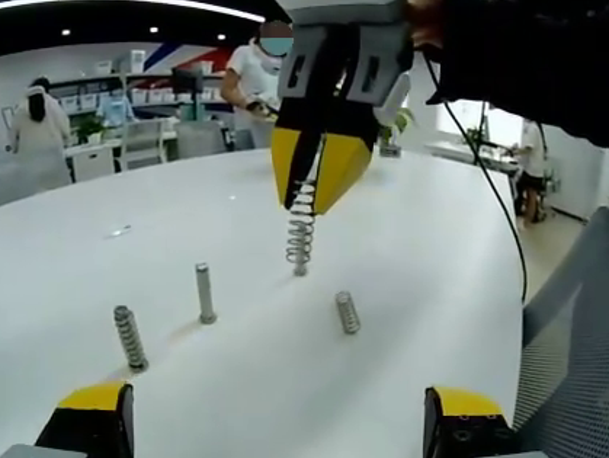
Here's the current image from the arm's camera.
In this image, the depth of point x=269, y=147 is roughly one hundred sixty centimetres.
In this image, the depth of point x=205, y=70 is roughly five hundred seventeen centimetres.
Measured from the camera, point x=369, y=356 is twenty-four centimetres away.
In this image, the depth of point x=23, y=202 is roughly sixty-four centimetres.
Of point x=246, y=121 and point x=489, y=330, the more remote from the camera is point x=246, y=121.
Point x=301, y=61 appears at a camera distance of eighteen centimetres.
